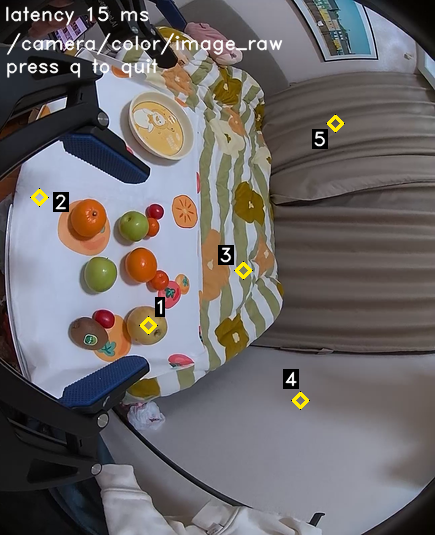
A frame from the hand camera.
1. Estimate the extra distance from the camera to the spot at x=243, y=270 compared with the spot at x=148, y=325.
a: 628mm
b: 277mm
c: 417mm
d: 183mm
a
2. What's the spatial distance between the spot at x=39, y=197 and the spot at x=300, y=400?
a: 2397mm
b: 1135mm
b
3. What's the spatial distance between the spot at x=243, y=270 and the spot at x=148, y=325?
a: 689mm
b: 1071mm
a
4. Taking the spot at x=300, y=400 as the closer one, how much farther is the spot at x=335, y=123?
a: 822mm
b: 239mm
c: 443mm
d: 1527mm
b
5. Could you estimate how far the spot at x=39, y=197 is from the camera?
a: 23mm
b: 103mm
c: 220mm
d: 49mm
c
